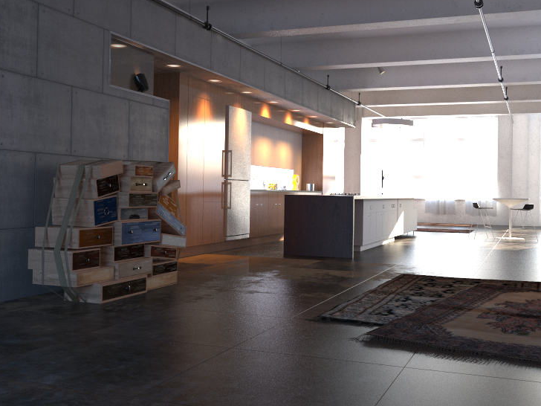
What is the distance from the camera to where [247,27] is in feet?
33.4

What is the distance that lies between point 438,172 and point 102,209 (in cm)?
1862

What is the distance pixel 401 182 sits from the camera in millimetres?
23446

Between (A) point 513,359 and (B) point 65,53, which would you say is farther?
(B) point 65,53

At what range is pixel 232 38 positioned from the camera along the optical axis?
980 centimetres

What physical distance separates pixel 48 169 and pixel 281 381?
3.79m

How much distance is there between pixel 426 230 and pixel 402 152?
5.90 m

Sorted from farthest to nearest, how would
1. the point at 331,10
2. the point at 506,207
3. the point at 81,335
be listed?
1. the point at 506,207
2. the point at 331,10
3. the point at 81,335

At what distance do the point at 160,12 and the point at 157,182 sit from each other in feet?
8.49

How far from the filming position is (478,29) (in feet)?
38.2

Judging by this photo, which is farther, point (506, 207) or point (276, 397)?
point (506, 207)

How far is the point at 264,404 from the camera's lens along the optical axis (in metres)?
3.11

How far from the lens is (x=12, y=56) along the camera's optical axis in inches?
230

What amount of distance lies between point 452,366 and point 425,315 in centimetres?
143

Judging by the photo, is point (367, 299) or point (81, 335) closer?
point (81, 335)

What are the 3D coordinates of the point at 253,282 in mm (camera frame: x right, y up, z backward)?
(-183, -874, -7301)

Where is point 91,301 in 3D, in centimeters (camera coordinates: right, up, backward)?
(-157, -86, -583)

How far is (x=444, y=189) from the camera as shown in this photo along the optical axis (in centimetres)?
2288

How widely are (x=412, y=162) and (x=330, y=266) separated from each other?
1535 centimetres

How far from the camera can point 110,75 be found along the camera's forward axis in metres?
7.36

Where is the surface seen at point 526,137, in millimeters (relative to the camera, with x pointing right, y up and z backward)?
(8566, 2201, -21856)

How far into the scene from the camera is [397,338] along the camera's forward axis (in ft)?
14.5

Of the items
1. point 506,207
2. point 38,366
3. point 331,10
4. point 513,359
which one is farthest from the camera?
point 506,207
